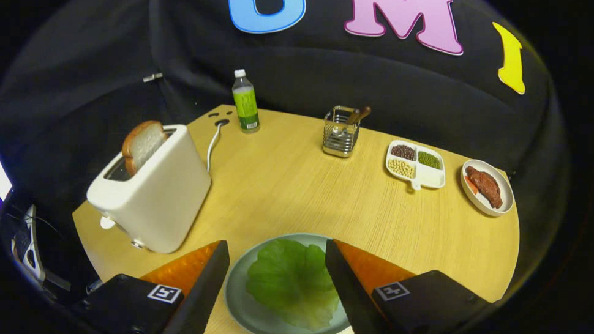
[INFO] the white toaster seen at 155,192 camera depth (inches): 9.0
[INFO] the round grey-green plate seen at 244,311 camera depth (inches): 7.4
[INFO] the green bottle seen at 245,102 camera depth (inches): 20.2
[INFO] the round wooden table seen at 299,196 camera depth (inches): 15.2
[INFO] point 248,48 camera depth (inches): 22.3
